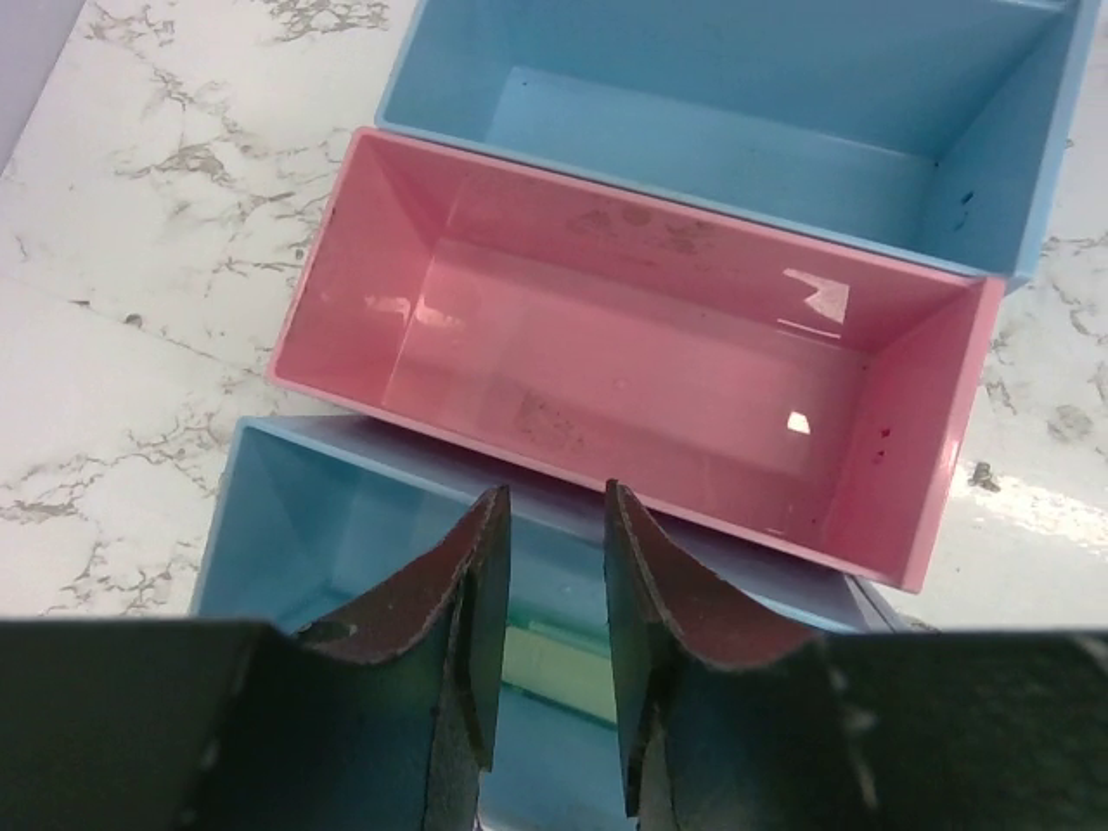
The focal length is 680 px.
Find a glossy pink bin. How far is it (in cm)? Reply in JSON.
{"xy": [774, 381], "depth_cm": 22.6}
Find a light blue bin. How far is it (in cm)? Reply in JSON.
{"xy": [897, 128], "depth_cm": 22.0}
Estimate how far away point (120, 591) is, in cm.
25.2
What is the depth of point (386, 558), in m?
0.238
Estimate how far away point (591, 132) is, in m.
0.247
